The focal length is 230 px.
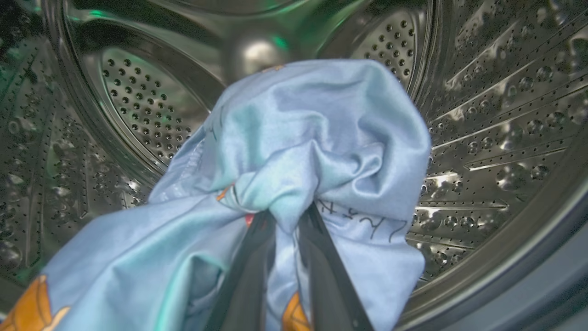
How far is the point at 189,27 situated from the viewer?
24.3 centimetres

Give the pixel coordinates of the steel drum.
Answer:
(495,138)

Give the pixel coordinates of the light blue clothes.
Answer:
(298, 138)

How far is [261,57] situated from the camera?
10.90 inches

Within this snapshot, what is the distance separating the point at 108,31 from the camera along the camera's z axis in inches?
8.93
